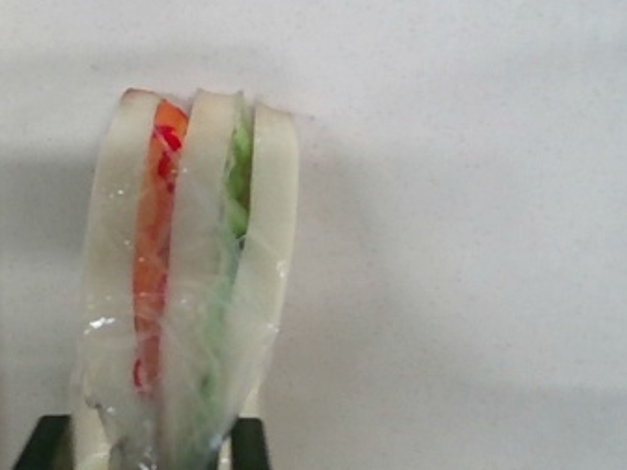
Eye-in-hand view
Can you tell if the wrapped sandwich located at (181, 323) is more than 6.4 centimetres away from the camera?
yes
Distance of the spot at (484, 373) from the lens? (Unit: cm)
22
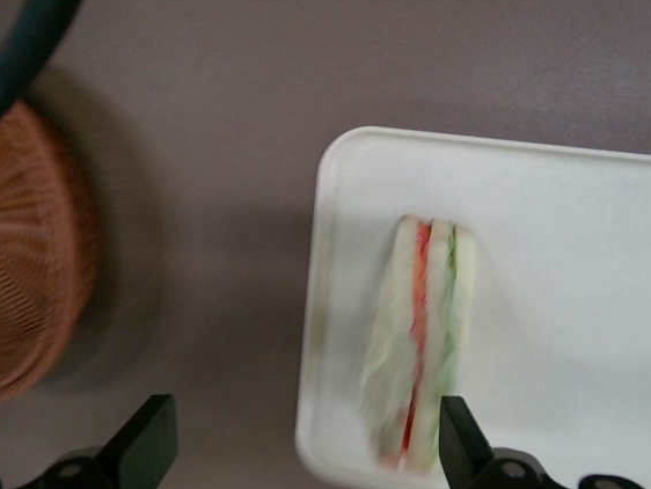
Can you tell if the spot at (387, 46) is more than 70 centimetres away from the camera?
no
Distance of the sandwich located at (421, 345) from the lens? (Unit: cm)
29
